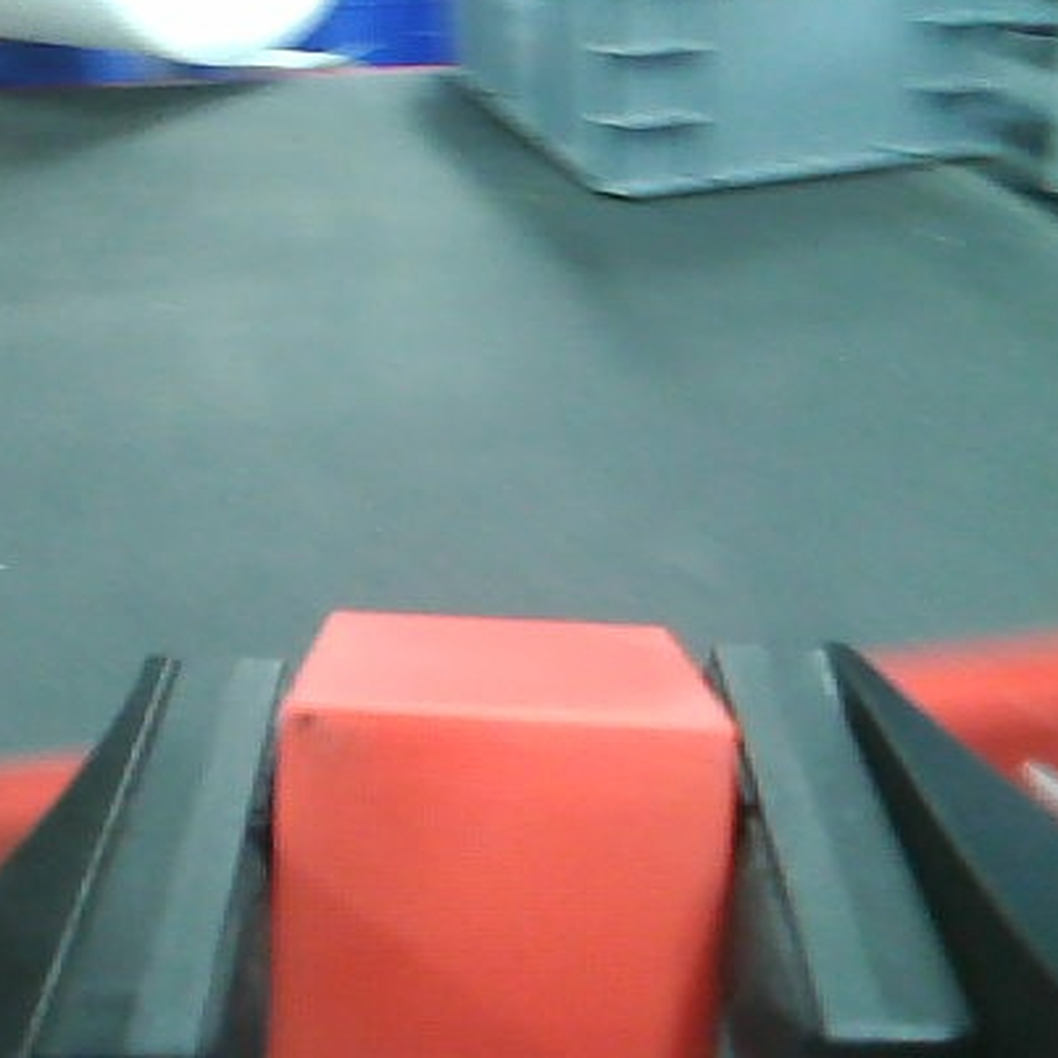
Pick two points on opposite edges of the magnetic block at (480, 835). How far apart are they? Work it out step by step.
Actual size: about 3.2 cm
Opposite edges: (272, 835), (735, 835)
Size in the image = 735 - 272 = 463 px
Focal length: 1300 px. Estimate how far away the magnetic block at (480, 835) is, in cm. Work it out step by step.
Distance = focal length * actual size / size in the image = 1300 * 3.2 / 463 = 9.0 cm
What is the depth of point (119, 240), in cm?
114.9
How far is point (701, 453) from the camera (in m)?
0.780
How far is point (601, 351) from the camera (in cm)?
91.7
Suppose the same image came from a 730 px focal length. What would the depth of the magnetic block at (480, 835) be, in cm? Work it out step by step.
Distance = focal length * actual size / size in the image = 730 * 3.2 / 463 = 5.0 cm
